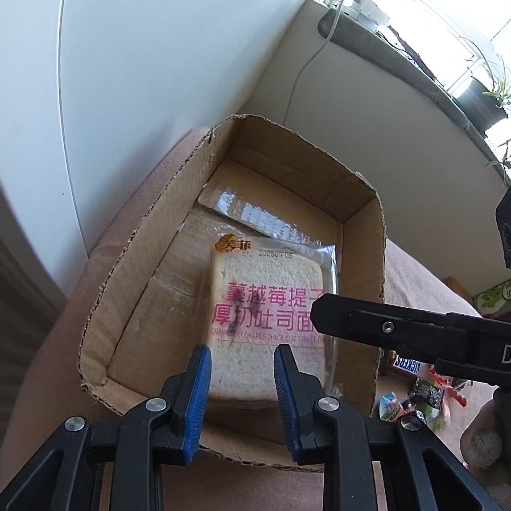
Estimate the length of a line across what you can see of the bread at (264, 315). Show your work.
Physical span ≈ 11.4 cm
Edge pixels: (263, 237), (267, 405)
Span in the image = √((267 - 263)² + (405 - 237)²) = 168 px
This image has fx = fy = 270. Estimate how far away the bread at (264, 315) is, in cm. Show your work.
Distance = focal length · physical span / span in the image = 270 · 11.4 / 168 = 18.3 cm
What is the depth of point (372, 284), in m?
0.210
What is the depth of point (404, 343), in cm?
8.6
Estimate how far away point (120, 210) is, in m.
0.212
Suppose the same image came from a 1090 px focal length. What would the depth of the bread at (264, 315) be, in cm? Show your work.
Distance = focal length · physical span / span in the image = 1090 · 11.4 / 168 = 74.0 cm
